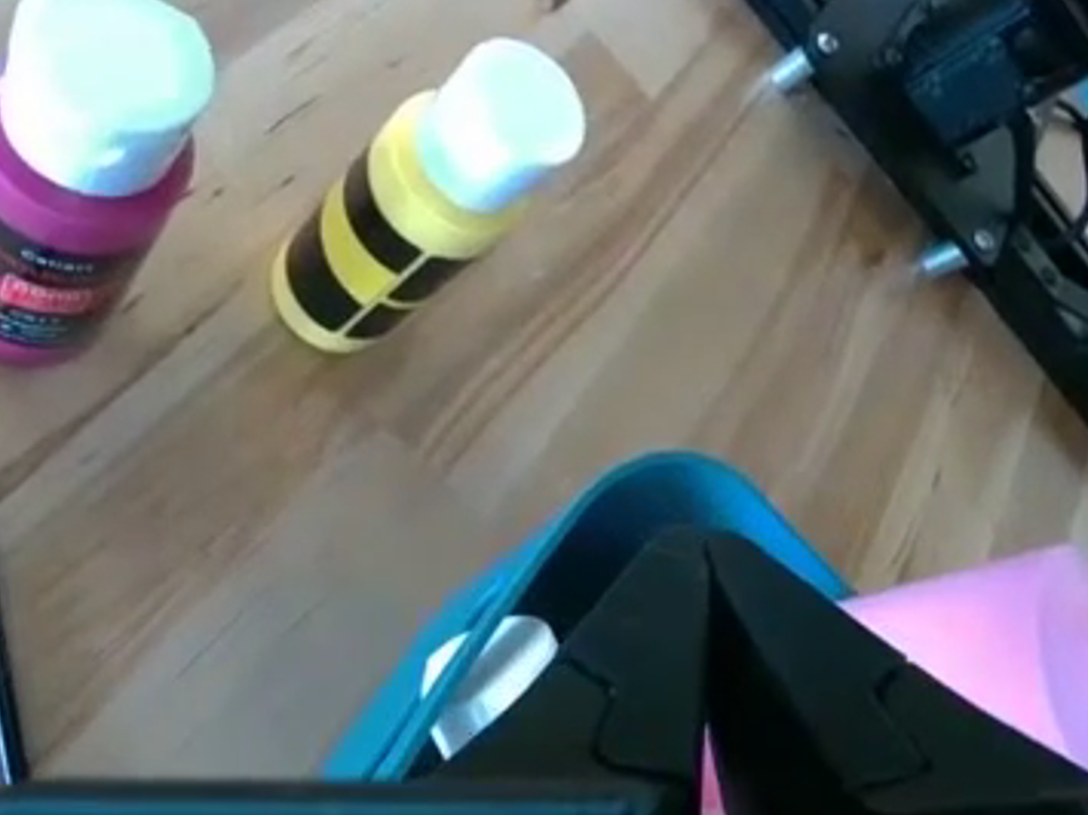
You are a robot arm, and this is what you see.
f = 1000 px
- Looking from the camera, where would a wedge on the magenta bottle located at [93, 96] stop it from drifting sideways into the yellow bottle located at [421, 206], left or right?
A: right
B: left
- A
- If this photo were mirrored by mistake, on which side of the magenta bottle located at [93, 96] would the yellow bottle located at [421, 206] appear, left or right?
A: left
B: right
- A
